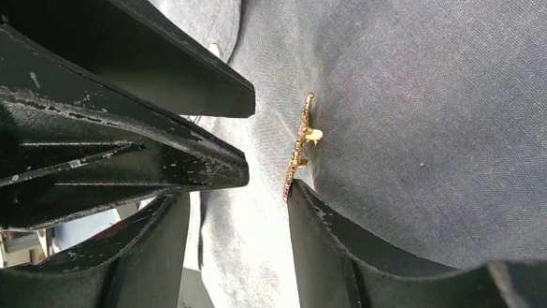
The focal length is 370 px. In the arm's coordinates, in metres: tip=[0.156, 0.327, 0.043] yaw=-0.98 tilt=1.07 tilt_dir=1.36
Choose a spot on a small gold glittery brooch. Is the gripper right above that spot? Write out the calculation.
Small gold glittery brooch: pixel (307, 134)
Where the gripper would land: (238, 186)
Gap right in the picture ≈ 0.014 m
Gap up in the picture ≈ 0.021 m
Picture right, in the arm's axes = (cos(yaw), sin(yaw)) = (cos(-0.98), sin(-0.98)) = (0.557, -0.830)
Picture up, in the arm's axes = (-sin(yaw), cos(yaw)) = (0.830, 0.557)
Move = gap right * picture right + gap up * picture up = 0.014 * (0.557, -0.830) + 0.021 * (0.830, 0.557) = (0.025, 0.000) m
Target = tip + move = (0.156, 0.327) + (0.025, 0.000) = (0.181, 0.327) m
Length of the move = sqrt(0.025^2 + 0.000^2) = 0.025 m
Lined up (within 0.02 m)? 0.025 >= 0.02, so no
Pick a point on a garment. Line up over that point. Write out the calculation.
Garment: pixel (407, 16)
Where the gripper would land: (238, 186)
Gap right in the picture ≈ 0.051 m
Gap up in the picture ≈ 0.063 m
Picture right, in the arm's axes = (cos(yaw), sin(yaw)) = (cos(-0.98), sin(-0.98)) = (0.557, -0.830)
Picture up, in the arm's axes = (-sin(yaw), cos(yaw)) = (0.830, 0.557)
Move = gap right * picture right + gap up * picture up = 0.051 * (0.557, -0.830) + 0.063 * (0.830, 0.557) = (0.081, -0.007) m
Target = tip + move = (0.156, 0.327) + (0.081, -0.007) = (0.237, 0.320) m
Length of the move = sqrt(0.081^2 + (-0.007)^2) = 0.081 m
Lined up already (within 0.02 m)? 0.081 >= 0.02, so no
